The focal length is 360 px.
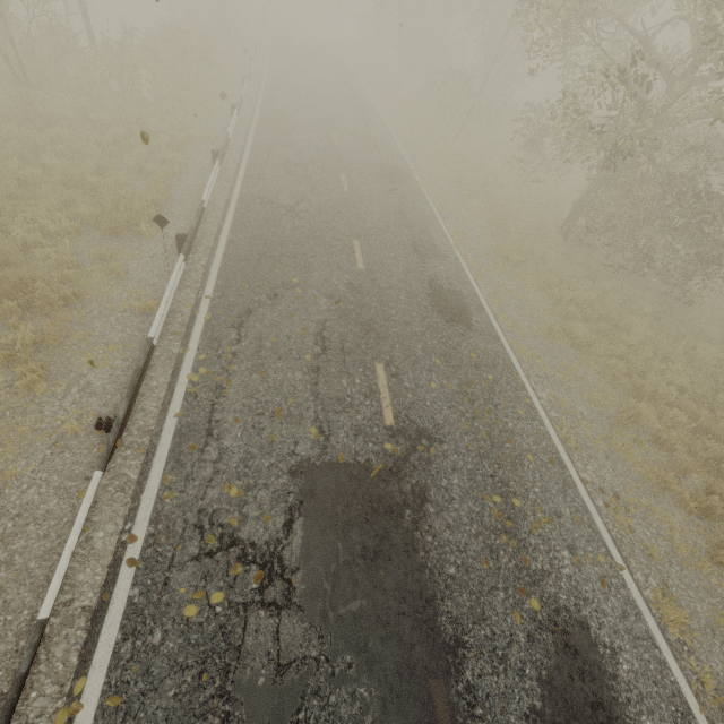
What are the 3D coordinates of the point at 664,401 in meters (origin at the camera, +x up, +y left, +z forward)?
(-1.02, -7.93, 9.49)

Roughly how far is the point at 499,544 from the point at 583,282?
1127 cm

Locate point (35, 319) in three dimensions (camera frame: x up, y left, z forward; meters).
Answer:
(0.78, 5.99, 6.64)

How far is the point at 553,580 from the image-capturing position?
5398mm

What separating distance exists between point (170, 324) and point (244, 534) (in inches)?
179

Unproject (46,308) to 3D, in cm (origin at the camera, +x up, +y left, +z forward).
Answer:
(99, 582, 669)

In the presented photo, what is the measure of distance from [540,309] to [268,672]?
35.4 feet

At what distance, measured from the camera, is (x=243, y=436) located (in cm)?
580

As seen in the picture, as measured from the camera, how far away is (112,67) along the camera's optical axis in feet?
51.8

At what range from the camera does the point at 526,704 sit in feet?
14.1

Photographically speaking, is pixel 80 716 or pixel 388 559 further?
pixel 388 559

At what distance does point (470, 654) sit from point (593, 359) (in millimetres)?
8255

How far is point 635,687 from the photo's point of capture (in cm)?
473

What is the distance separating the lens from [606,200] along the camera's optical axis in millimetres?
13641

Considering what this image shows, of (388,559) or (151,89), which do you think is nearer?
(388,559)

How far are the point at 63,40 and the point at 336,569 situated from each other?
22.3 m

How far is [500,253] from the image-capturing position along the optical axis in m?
13.0

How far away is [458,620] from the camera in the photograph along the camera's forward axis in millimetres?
4707

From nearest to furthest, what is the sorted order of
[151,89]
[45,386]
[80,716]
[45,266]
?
1. [80,716]
2. [45,386]
3. [45,266]
4. [151,89]

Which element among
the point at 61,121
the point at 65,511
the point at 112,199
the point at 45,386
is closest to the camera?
the point at 65,511

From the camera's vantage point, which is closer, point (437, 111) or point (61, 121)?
point (61, 121)

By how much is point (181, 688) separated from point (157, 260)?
8.06m
